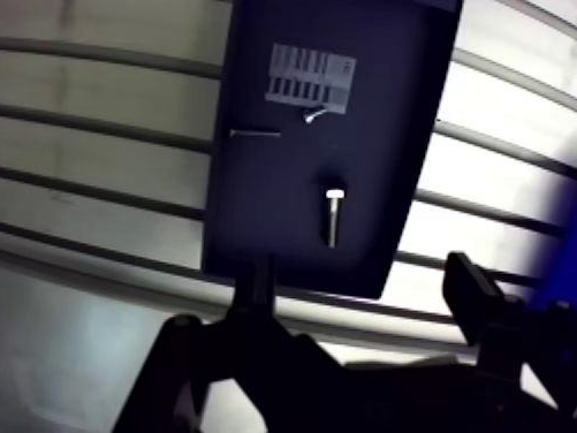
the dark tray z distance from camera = 285 millimetres.
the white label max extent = 50 millimetres.
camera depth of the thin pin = 268 millimetres.
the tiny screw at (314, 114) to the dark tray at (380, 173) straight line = 60 millimetres.
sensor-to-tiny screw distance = 263 millimetres.
